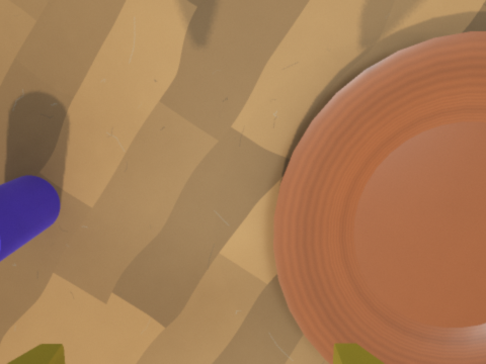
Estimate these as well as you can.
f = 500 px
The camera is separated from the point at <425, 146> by 0.233 m.
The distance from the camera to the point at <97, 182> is 0.243 m.
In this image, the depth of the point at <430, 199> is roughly 0.238 m.
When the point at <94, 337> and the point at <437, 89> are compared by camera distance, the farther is the point at <94, 337>.
